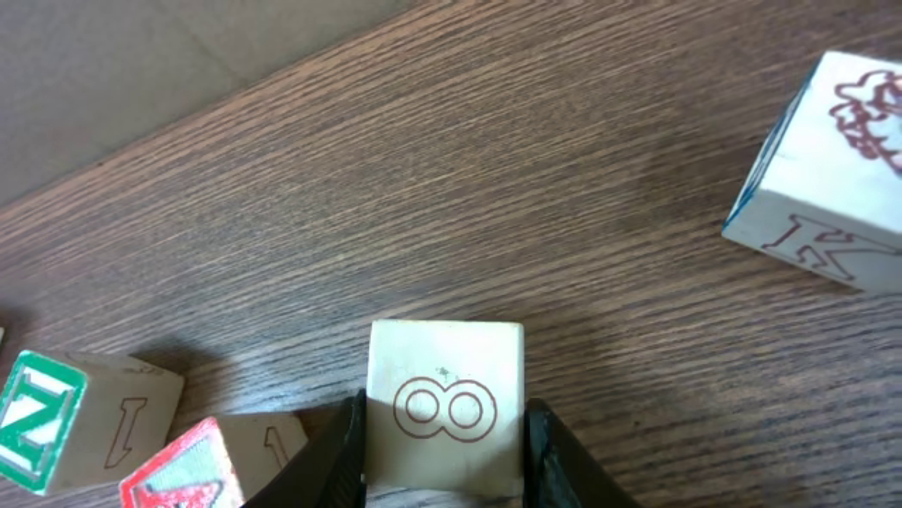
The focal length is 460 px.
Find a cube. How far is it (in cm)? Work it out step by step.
Pixel: (444, 402)
Endpoints: (366, 406), (523, 410)
Apparent size = √((523 - 366)² + (410 - 406)²) = 157 px
Physical size ≈ 3.0 cm
Distance from the camera = focal length · physical size / apparent size = 460 · 3.0 / 157 = 8.8 cm
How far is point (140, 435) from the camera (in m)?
0.130
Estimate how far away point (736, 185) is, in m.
0.112
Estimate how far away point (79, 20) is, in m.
0.134
